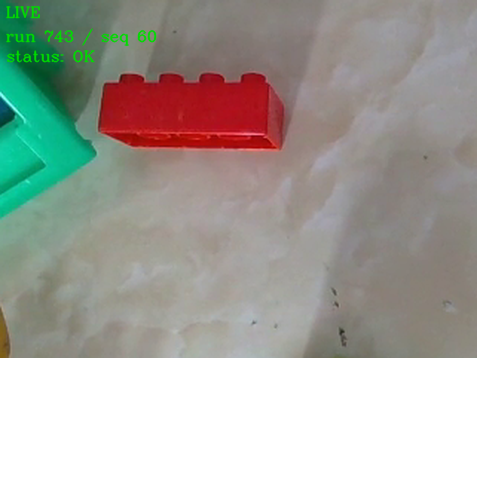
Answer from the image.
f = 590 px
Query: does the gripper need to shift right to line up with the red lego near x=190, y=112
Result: No.
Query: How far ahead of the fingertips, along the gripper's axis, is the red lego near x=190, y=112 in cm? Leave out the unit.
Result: 12.0
